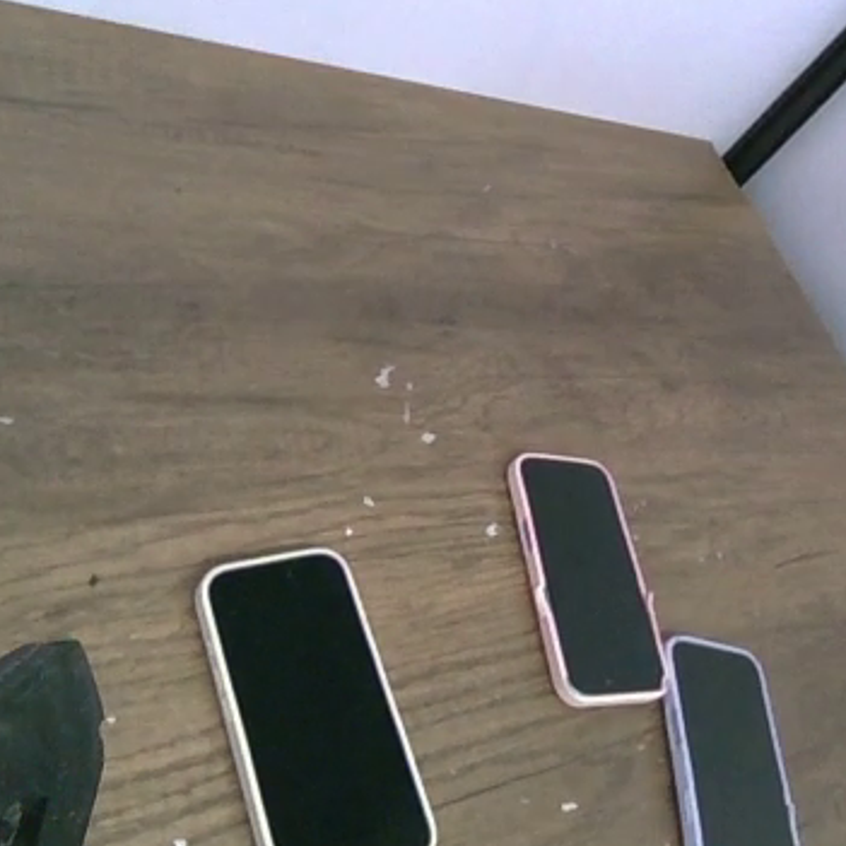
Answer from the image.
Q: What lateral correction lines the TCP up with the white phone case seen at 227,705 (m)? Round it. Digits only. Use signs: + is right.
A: -0.13
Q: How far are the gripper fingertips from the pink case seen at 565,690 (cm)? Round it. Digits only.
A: 43
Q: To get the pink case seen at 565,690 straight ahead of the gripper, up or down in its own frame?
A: down
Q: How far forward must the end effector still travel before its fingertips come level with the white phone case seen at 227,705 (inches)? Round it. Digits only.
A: 9
